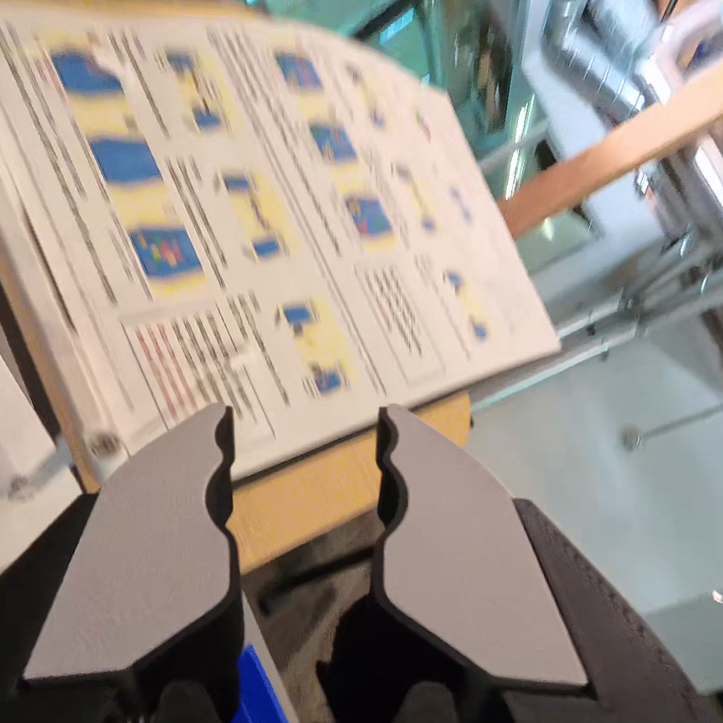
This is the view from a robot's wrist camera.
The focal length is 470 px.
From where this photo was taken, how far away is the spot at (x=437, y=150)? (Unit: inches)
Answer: 17.9 in
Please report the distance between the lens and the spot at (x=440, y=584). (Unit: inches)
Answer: 2.8 in
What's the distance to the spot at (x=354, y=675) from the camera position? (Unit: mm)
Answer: 1180 mm
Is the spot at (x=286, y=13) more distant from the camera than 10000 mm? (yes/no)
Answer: No
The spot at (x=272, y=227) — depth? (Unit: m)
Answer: 0.299 m
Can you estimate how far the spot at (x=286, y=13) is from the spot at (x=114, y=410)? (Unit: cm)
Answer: 650.5 cm
